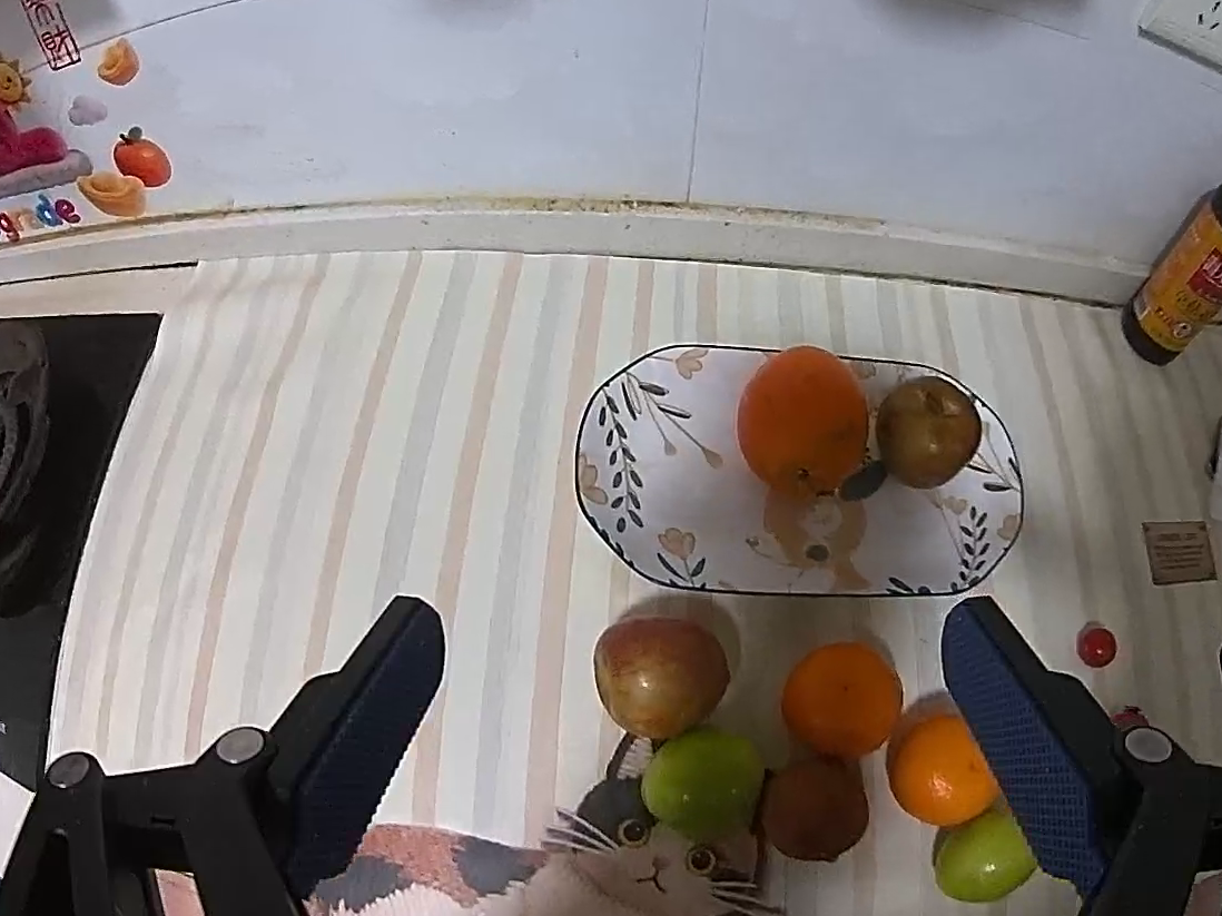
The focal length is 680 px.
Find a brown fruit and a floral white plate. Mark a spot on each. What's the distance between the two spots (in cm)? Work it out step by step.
Brown fruit: at (928, 425), depth ≈ 36.7 cm
Floral white plate: at (669, 491), depth ≈ 39.5 cm
Gap across the image ≈ 15.1 cm
Depth gap = 39.5 - 36.7 = 2.8 cm
Distance = √(gap across the image² + depth gap²) = √(15.1² + 2.8²) = 15.4 cm
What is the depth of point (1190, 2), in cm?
26.7
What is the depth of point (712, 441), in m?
0.412
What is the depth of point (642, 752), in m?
0.327
